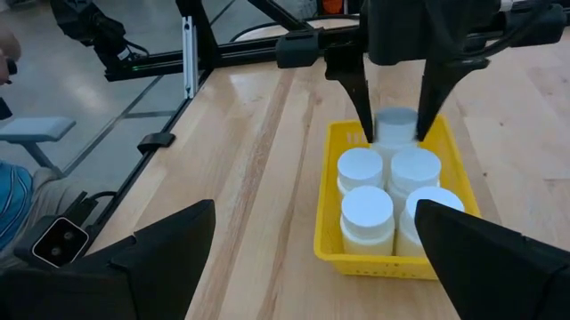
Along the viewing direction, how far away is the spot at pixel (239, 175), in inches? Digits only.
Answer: 14.1
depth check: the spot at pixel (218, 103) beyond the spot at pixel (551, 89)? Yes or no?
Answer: Yes
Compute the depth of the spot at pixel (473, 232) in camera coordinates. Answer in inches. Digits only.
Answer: 3.0
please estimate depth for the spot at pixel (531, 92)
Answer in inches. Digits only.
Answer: 13.8
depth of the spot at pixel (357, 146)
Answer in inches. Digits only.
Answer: 12.0
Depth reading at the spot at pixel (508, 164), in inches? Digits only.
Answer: 11.3
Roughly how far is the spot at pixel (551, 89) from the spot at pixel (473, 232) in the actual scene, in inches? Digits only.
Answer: 15.8
